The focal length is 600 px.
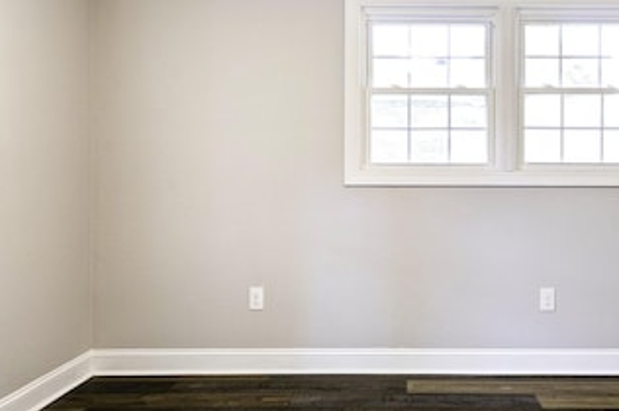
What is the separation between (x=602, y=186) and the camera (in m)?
3.07

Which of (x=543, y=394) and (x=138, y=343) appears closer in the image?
(x=543, y=394)

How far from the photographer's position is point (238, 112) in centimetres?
341

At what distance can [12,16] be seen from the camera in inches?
115

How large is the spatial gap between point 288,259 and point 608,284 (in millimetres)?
1782

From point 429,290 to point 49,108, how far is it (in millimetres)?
2160

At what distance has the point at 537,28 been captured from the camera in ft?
10.4

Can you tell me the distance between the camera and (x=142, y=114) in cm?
351

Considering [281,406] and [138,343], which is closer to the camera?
[281,406]

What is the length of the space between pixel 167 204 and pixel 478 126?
180cm

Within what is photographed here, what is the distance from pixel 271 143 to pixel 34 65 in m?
1.17

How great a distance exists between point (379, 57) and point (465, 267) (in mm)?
1280

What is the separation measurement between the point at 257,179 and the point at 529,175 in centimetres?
151

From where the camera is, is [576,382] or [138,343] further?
[138,343]

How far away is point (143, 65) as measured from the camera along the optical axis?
3.49 meters

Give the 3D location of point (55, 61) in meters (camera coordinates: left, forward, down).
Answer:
(1.24, 3.24, -0.74)

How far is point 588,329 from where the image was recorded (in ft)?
10.3

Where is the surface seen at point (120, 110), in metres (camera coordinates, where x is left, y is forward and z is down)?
(1.02, 3.53, -0.54)

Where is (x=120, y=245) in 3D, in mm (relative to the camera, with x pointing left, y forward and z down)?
(1012, 3585, 210)

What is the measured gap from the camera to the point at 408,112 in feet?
10.9

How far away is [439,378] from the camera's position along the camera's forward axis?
10.5 ft
